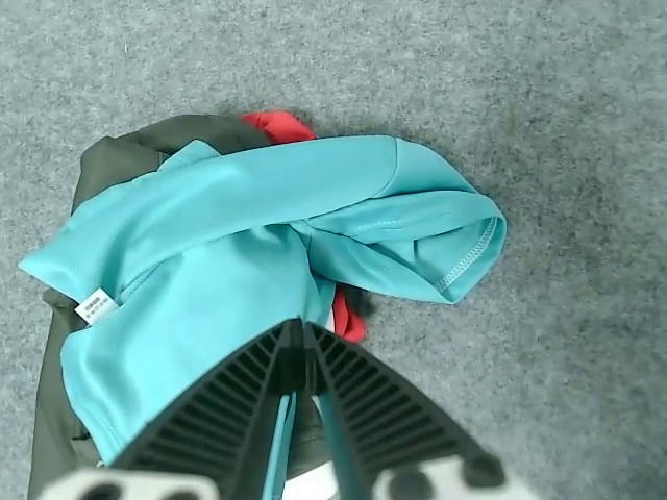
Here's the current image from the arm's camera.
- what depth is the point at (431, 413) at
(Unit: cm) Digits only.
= 9.4
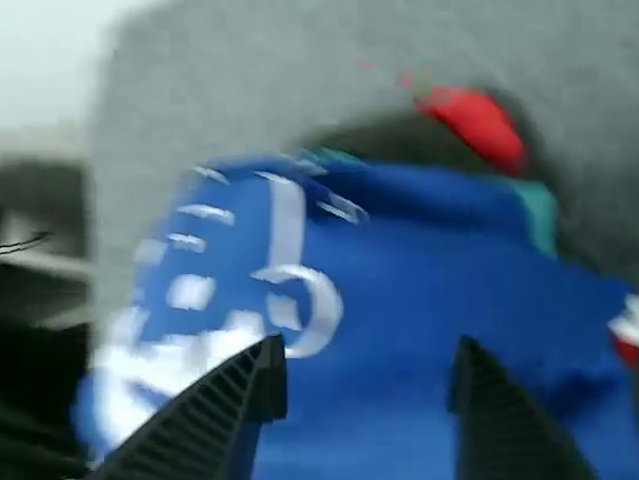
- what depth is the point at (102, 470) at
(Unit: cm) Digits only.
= 8.5
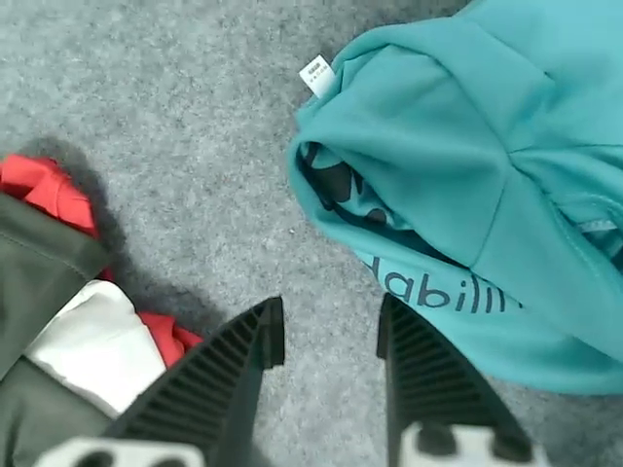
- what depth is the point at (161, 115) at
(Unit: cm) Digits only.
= 19.9
